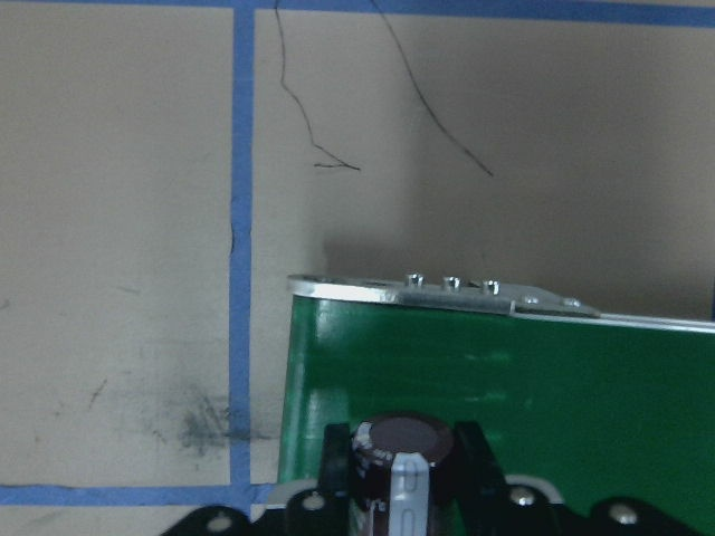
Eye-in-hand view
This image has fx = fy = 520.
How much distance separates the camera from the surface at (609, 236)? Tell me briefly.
The camera is 26.4cm from the surface at (609, 236).

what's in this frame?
A black gripper holds a dark brown cylinder with a pale stripe, which looks like a capacitor, over a green metal-edged object on a scuffed beige surface marked with blue tape.

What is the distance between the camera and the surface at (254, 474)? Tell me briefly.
Its depth is about 26.7cm.

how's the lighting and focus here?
It's dim and a bit soft, with the light falling off toward the right side.

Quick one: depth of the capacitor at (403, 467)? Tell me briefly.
Roughly 13.2cm from the viewpoint.

